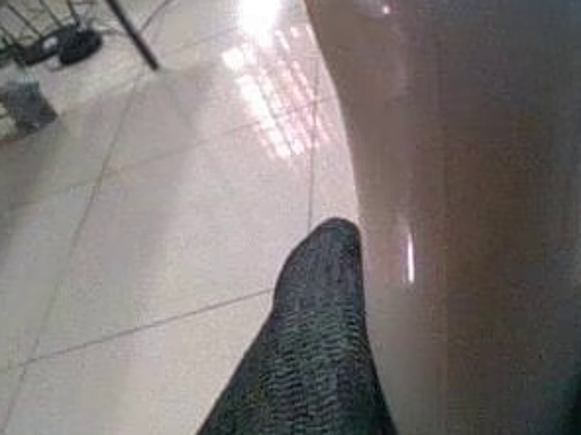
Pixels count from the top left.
[request] Estimate the camera's range to the spot at (397, 373). Answer in a sentence.
[reply] The camera sees the spot at (397, 373) at a depth of 6 centimetres.
[request] Now find how far the spot at (519, 345) is from the spot at (397, 373). Answer in a sentence.
[reply] The Euclidean distance from the spot at (397, 373) to the spot at (519, 345) measures 1 centimetre.
[request] What distance is the spot at (568, 296) from the camera at? Tell me briefly.
[reply] The camera depth at the spot at (568, 296) is 6 centimetres.
[request] Checking: how far is the spot at (550, 332) from my camera right now? Answer in a sentence.
[reply] As far as I can tell, the spot at (550, 332) is 6 centimetres from the camera.
[request] Say the depth of the spot at (340, 361). Answer in a sentence.
[reply] From where the picture was taken, the spot at (340, 361) is about 6 centimetres away.
[request] what is distance of the spot at (401, 373) to the camera
Answer in a sentence.
[reply] Relative to the camera, the spot at (401, 373) sits at a depth of 6 centimetres.
